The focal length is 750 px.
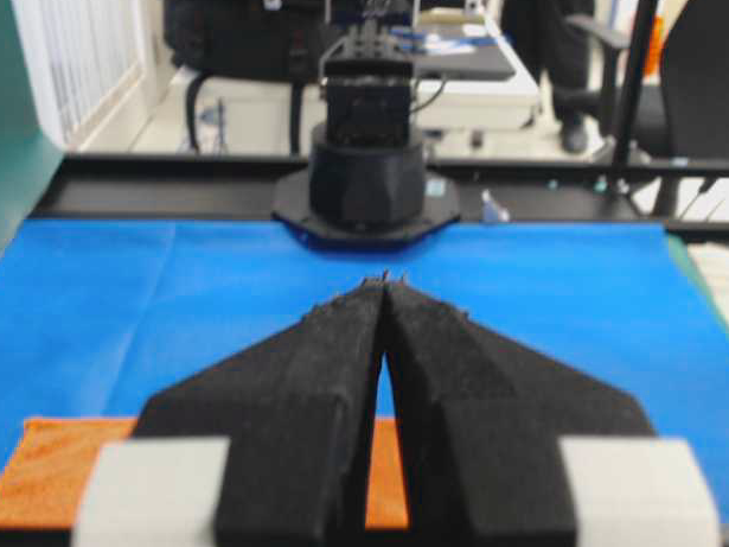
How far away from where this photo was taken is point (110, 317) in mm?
655

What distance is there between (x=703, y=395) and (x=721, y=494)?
0.347ft

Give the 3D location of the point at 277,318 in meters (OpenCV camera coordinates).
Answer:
(-0.076, 0.039, 0.659)

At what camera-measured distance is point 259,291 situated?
2.280 ft

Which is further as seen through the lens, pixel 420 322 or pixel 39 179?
pixel 39 179

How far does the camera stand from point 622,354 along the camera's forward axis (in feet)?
2.064

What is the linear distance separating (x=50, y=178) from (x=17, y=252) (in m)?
0.172

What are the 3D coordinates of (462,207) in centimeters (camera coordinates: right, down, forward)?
(11.1, -7.5, 85.5)

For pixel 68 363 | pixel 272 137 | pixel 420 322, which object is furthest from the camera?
pixel 272 137

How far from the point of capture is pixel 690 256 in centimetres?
77.2

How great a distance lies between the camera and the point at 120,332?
0.636 metres

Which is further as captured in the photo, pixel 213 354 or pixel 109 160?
pixel 109 160

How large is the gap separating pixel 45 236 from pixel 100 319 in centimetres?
17.4

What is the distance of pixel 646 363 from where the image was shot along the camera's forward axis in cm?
61.9

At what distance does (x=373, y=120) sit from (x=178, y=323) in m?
0.277

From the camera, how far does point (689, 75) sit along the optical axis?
5.590 ft

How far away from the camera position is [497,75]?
173.8 cm
